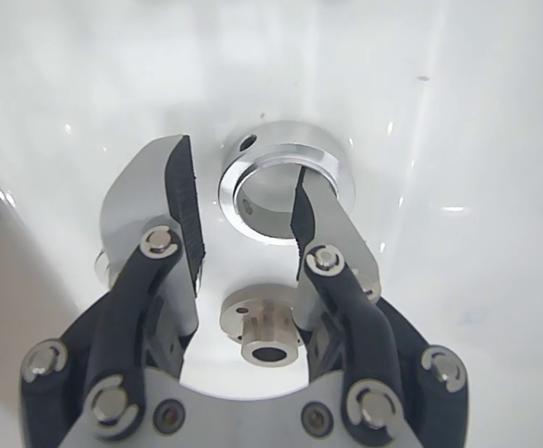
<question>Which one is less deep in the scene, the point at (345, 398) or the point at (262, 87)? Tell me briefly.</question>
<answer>The point at (345, 398) is nearer.</answer>
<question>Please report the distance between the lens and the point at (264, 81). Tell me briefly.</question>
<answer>Looks like 4 inches.</answer>
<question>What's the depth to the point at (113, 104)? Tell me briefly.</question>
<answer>Roughly 5 inches from the viewpoint.</answer>
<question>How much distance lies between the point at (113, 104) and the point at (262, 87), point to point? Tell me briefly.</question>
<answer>About 2 inches apart.</answer>
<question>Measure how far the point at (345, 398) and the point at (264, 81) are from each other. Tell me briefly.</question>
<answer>Just about 4 inches.</answer>
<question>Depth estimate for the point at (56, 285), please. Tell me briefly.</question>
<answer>Somewhere near 7 inches.</answer>
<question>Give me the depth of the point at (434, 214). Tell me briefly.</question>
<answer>It's 6 inches away.</answer>
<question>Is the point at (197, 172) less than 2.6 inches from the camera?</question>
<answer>No.</answer>
